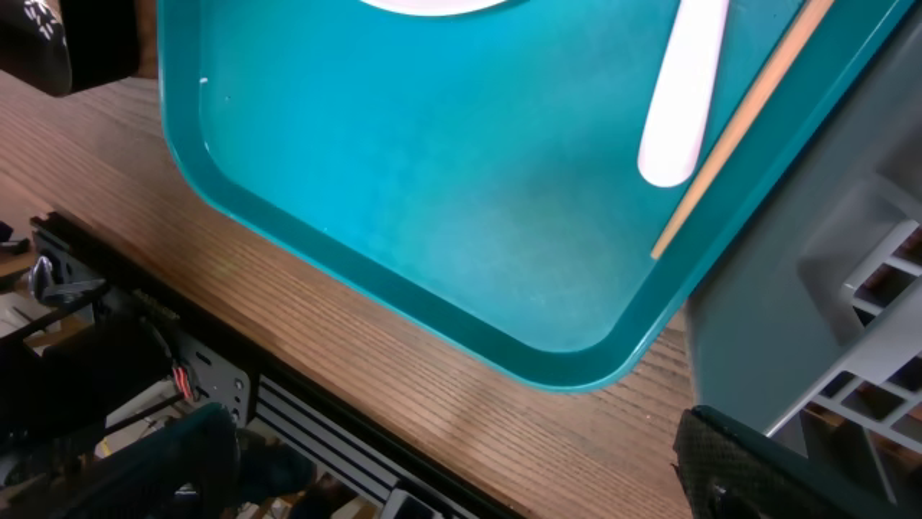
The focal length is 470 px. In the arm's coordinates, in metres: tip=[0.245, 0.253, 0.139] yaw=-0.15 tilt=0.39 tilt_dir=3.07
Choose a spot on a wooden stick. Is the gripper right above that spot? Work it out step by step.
Wooden stick: at (798, 28)
Going straight down, the gripper lands at: (577, 206)
Error right in the image ≈ 0.066 m
Error up in the image ≈ 0.075 m
Image right, in the arm's axes = (cos(yaw), sin(yaw)) = (cos(-0.15), sin(-0.15)) = (0.989, -0.149)
Image up, in the arm's axes = (-sin(yaw), cos(yaw)) = (0.149, 0.989)
Move = error right * image right + error up * image up = 0.066 * (0.989, -0.149) + 0.075 * (0.149, 0.989) = (0.076, 0.064) m
Goal = tip + move = (0.245, 0.253) + (0.076, 0.064) = (0.321, 0.317) m
Length of the move = sqrt(0.076^2 + 0.064^2) = 0.099 m
Lined up (within 0.02 m)? 0.099 >= 0.02, so no
